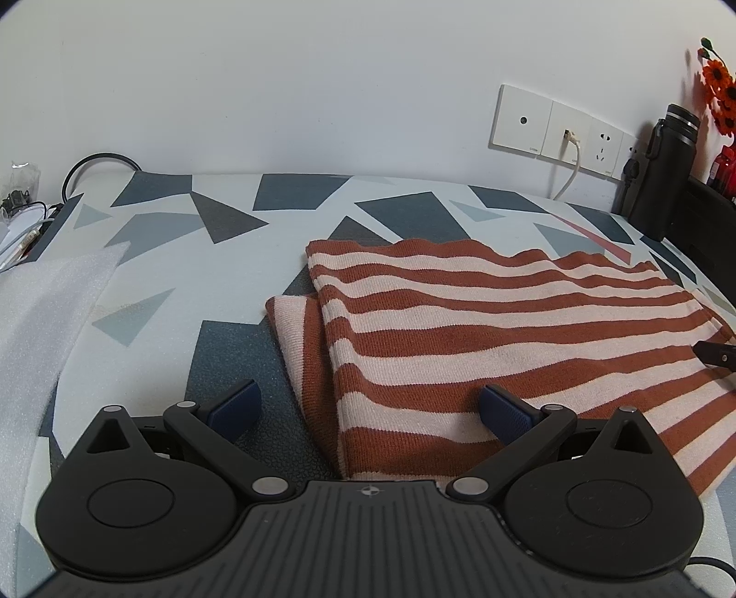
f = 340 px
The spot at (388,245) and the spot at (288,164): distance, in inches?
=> 8.5 inches
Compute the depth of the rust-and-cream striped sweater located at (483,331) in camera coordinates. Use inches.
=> 6.9 inches
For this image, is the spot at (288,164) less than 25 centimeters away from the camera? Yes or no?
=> no
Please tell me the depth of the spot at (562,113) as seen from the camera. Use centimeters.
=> 36.4 centimeters
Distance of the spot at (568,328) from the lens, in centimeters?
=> 18.7 centimeters
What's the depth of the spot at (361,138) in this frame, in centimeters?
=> 37.5 centimeters
